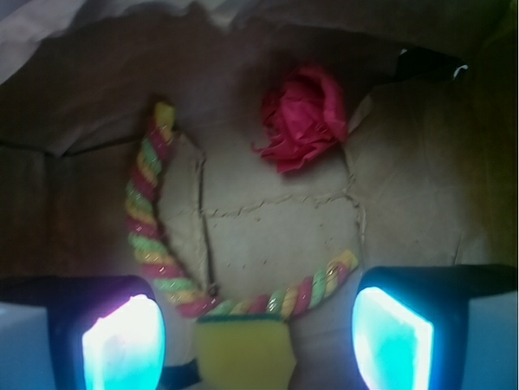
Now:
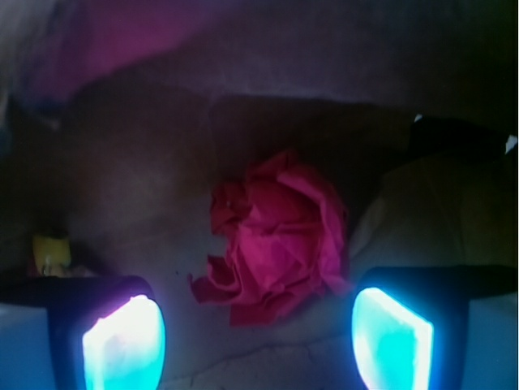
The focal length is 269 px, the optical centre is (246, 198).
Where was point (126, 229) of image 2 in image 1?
[203, 114]
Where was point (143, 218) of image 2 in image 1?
[215, 108]
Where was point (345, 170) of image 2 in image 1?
[351, 85]
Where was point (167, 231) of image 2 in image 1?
[230, 118]
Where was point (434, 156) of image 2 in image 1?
[411, 78]
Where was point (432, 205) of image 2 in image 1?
[406, 110]
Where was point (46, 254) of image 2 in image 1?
[162, 117]
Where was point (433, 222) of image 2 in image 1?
[405, 122]
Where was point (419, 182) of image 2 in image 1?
[399, 95]
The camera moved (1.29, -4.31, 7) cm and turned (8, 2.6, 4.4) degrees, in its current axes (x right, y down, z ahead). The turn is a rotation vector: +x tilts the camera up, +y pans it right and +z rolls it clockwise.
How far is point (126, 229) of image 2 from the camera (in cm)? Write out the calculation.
In image 1: (203, 114)
Lens distortion: small
With the camera's turn undone = (203, 114) rotated by (-8, -2.6, -4.4) degrees = (187, 157)
Parallax in y = 157 - 229 = -72 px
Pixels from centre = 157 - 198 = -41 px
Depth = (focal length * move down - pixels from centre * move ahead) / parallax = (269 * (-4.31) - (-41) * 7) / (-72) = (-1159.39 - (-287)) / (-72) = -872.39 / (-72) = 12.1 cm
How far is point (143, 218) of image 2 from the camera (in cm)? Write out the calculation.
In image 1: (215, 108)
Lens distortion: small
With the camera's turn undone = (215, 108) rotated by (-8, -2.6, -4.4) degrees = (199, 151)
Parallax in y = 151 - 218 = -67 px
Pixels from centre = 151 - 198 = -47 px
Depth = (focal length * move down - pixels from centre * move ahead) / parallax = (269 * (-4.31) - (-47) * 7) / (-67) = (-1159.39 - (-329)) / (-67) = -830.39 / (-67) = 12.4 cm
